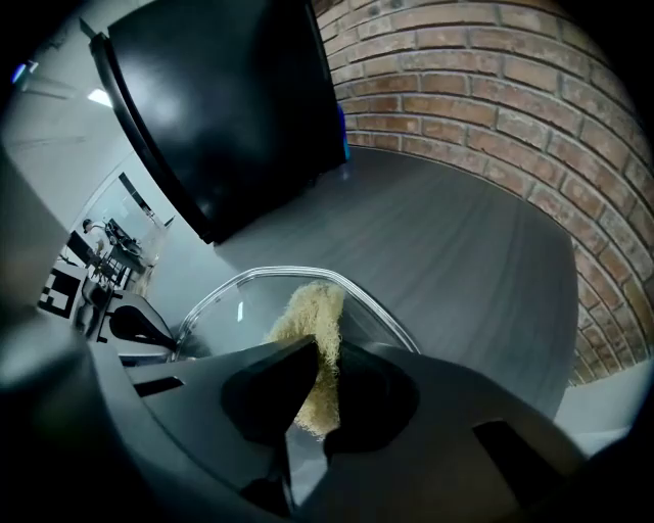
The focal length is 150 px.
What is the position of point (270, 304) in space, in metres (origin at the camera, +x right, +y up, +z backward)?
(-0.066, -0.056, -0.174)

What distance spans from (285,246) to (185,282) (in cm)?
22.5

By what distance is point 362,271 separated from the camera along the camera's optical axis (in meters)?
0.18

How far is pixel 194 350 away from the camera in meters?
0.15

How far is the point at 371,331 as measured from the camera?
13.2cm

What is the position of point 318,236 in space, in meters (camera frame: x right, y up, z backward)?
(-0.011, 0.033, -0.233)

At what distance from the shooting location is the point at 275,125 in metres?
0.22

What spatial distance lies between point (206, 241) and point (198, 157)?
0.533 ft

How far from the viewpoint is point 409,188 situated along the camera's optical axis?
268 millimetres

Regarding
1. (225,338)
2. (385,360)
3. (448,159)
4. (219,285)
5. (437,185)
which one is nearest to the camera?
(385,360)

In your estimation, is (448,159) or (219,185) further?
(448,159)

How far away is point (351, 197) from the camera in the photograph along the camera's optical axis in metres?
0.28

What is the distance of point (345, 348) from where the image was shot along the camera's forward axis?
8.4 centimetres

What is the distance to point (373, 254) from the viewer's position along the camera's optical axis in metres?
0.19

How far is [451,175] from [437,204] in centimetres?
15.8

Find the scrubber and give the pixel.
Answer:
[319,307]

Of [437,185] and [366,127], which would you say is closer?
[437,185]

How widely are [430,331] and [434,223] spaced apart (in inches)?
6.24
